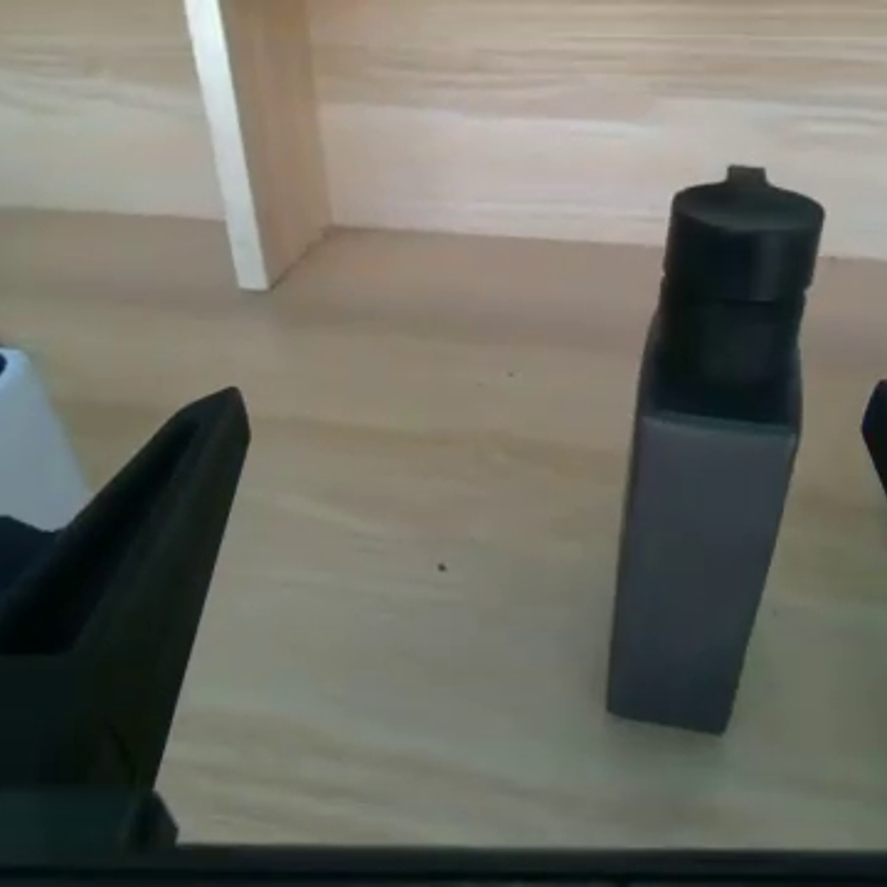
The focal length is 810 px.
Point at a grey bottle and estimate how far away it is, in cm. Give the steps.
Pixel: (713, 471)
Edges: (634, 438), (795, 458)
Size in pixels = √((795 − 634)² + (458 − 438)²) = 162 px
Actual size ≈ 3.3 cm
Distance = focal length × actual size ÷ size in pixels = 810 × 3.3 ÷ 162 = 16.5 cm
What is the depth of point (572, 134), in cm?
45.2
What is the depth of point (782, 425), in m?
0.163
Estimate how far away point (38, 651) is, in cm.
7.7
